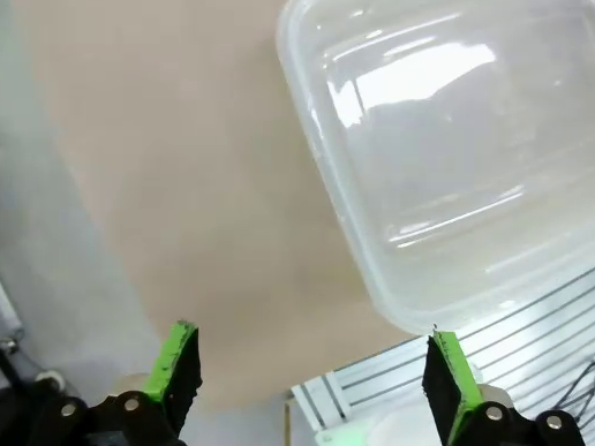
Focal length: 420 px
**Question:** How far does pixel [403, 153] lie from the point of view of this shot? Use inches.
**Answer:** 12.1 inches

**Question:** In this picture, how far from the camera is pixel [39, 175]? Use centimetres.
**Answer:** 113.6 centimetres

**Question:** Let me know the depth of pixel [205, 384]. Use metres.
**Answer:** 0.345 metres

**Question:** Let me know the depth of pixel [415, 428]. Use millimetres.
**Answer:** 481 millimetres

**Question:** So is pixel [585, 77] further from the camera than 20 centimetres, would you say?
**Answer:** yep

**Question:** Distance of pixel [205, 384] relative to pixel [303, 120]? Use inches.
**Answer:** 10.0 inches

